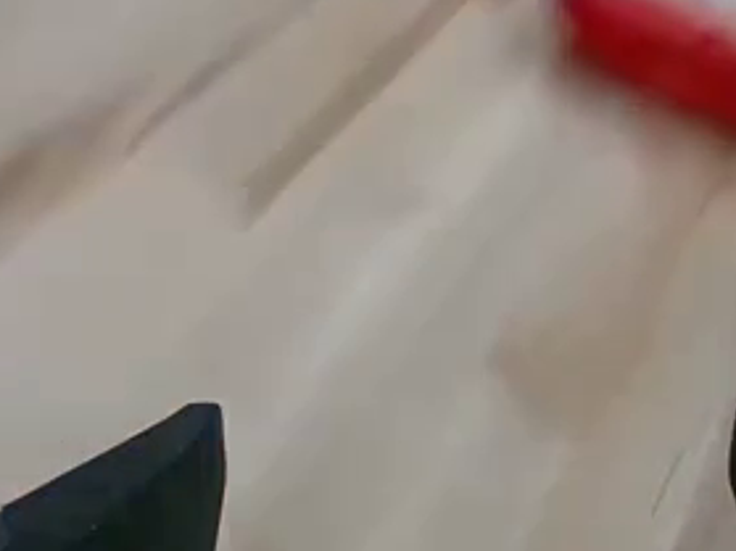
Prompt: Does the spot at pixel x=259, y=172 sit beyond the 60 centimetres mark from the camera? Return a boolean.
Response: False

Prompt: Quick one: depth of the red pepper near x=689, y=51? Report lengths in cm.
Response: Close to 35.4 centimetres.

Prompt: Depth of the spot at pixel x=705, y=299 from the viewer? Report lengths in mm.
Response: The camera is 336 millimetres from the spot at pixel x=705, y=299.

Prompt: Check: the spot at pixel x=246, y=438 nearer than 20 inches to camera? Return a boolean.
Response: True

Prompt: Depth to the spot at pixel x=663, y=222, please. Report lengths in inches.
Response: It's 13.6 inches away.

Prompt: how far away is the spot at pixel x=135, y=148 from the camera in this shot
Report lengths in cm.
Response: It's roughly 27.5 centimetres from the lens.

